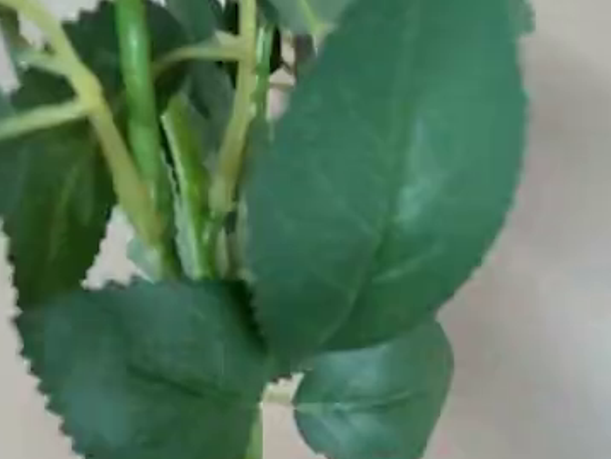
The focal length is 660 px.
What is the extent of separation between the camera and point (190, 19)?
94 millimetres

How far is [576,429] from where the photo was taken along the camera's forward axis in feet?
1.155

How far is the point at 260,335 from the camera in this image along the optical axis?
83mm

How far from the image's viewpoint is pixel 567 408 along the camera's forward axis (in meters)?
0.352

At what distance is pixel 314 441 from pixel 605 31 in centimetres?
30.8

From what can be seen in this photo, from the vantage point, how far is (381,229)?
7.5 centimetres

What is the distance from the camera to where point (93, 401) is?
0.072m

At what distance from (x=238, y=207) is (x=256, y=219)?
0.73 inches

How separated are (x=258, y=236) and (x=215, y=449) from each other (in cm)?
2.8

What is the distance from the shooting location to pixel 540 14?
35.3cm

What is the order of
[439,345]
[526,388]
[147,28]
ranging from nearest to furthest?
[147,28] < [439,345] < [526,388]

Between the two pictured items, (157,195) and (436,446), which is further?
(436,446)

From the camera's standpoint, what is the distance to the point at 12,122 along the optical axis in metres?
0.077

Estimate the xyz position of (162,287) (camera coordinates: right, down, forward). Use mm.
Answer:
(-17, 7, 78)

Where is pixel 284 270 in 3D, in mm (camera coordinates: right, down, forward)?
(-3, 5, 77)

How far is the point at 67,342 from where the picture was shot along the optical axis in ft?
0.235

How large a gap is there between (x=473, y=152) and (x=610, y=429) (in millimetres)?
335

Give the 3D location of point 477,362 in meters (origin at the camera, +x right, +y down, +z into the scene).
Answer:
(0.093, 0.073, 0.357)

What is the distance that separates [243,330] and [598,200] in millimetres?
314

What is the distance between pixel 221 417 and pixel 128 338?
0.016 m

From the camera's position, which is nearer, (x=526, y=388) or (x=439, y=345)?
(x=439, y=345)

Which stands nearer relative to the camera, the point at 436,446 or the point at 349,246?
the point at 349,246

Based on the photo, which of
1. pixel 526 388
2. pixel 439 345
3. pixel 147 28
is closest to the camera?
pixel 147 28
